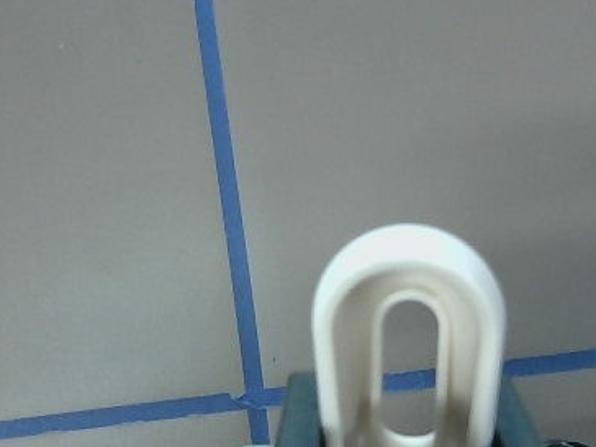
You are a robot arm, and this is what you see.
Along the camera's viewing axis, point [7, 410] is 39 cm out.
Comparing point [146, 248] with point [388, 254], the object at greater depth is point [146, 248].
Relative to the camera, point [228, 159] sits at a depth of 40 cm.
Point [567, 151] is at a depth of 39 cm.
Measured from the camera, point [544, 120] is 39 cm away.
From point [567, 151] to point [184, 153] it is 20 cm.
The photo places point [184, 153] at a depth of 40 cm.
